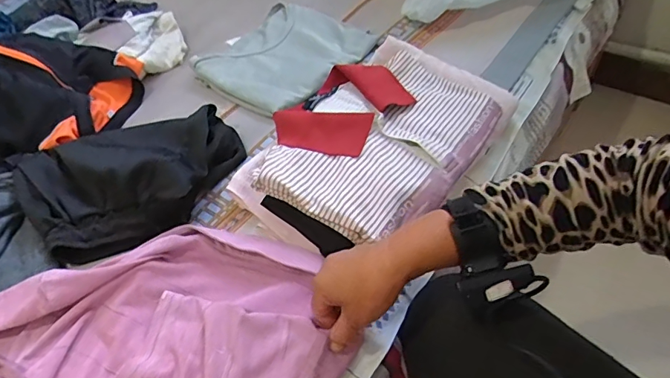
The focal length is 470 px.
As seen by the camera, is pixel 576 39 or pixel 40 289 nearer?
pixel 40 289

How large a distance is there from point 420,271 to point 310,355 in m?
0.138

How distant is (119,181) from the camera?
0.563 m

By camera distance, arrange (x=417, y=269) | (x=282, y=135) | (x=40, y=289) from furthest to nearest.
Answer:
(x=282, y=135), (x=40, y=289), (x=417, y=269)

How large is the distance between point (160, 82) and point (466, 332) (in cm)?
63.2

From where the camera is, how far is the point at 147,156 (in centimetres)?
57.1

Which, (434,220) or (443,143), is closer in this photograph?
(434,220)

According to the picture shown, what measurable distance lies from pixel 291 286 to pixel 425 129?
25.8cm

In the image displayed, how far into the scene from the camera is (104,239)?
0.563 metres

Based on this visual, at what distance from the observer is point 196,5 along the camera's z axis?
110.9 cm

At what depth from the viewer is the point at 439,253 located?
1.344 ft

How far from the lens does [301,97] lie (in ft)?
2.342

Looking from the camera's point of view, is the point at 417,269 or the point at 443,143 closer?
the point at 417,269

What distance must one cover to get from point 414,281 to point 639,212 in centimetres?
18.7

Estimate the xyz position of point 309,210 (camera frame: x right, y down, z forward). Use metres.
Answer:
(-0.029, 0.024, 0.530)

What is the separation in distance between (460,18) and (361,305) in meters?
0.599

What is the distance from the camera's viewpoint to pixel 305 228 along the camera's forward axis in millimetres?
543

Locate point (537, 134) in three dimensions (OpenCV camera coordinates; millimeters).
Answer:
(332, -90, 777)

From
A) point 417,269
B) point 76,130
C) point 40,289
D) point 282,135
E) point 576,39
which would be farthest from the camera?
point 576,39

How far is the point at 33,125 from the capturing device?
27.68 inches

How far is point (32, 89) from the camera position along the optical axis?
27.65 inches

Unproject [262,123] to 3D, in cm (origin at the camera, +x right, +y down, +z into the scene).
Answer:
(-10.9, -9.9, 71.3)

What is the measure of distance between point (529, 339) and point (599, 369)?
0.248 ft
